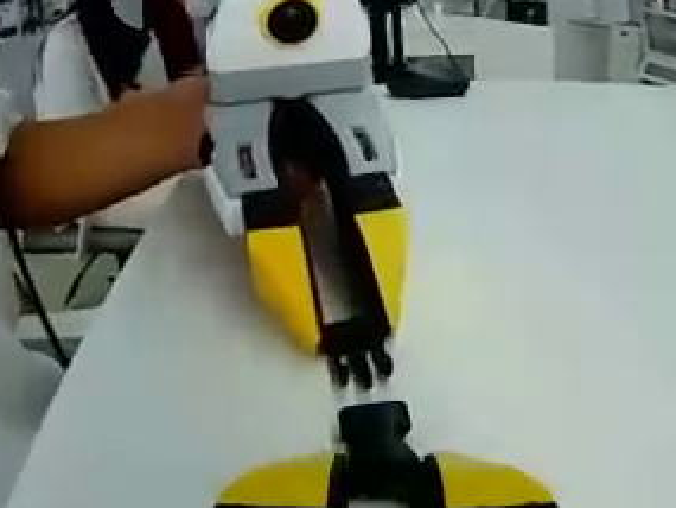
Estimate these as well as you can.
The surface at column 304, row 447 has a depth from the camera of 142 millimeters.
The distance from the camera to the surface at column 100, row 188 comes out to 358 millimeters.
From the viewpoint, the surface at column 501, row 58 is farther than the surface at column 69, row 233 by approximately 890 millimeters.
